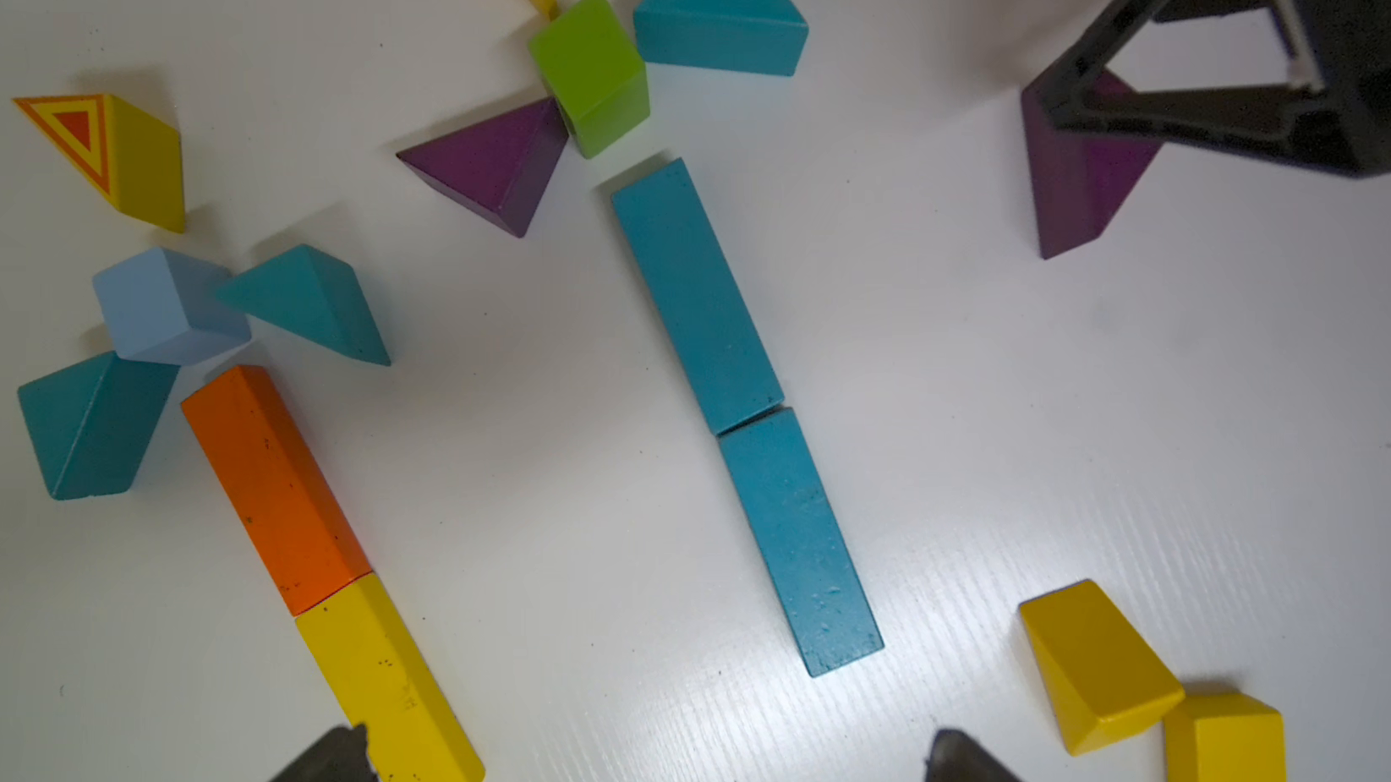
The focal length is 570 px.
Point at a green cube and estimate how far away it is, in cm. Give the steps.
Position in the image: (583, 53)
Edge pixels: (555, 97), (635, 48)
Size in the image = √((635 - 555)² + (97 - 48)²) = 94 px
Physical size ≈ 3.0 cm
Depth = focal length · physical size / size in the image = 570 · 3.0 / 94 = 18.2 cm
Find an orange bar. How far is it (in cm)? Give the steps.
Position in the image: (250, 441)
Edge pixels: (217, 377), (333, 593)
Size in the image = √((333 - 217)² + (593 - 377)²) = 245 px
Physical size ≈ 8.9 cm
Depth = focal length · physical size / size in the image = 570 · 8.9 / 245 = 20.7 cm
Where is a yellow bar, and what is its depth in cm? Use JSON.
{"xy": [425, 762], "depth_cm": 21.7}
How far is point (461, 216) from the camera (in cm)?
22.2
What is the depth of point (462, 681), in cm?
22.9
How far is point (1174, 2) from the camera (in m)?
0.148
